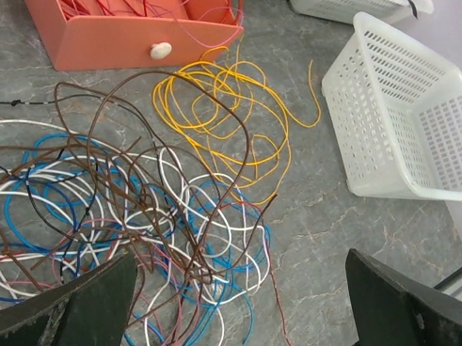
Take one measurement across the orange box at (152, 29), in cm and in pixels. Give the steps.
Actual span: about 19.0 cm
Edge pixels: (38, 29), (242, 29)
Apparent span = 242 - 38 = 204 px
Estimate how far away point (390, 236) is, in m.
0.556
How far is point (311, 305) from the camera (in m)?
0.416
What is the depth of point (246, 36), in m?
0.497
